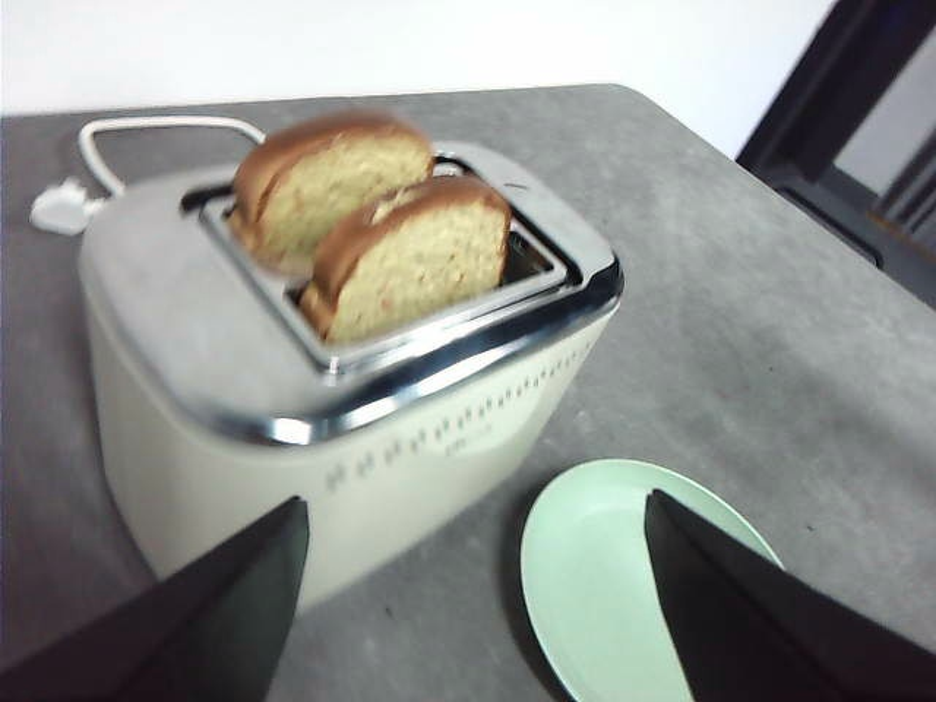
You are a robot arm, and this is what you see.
Operator: Relative to the gripper, how far over to the left or right is the toaster near [280, 424]?
Robot: Left 70 millimetres
Operator: What distance along the pointing axis separates the jaws from the toaster near [280, 424]?
Robot: 103 millimetres
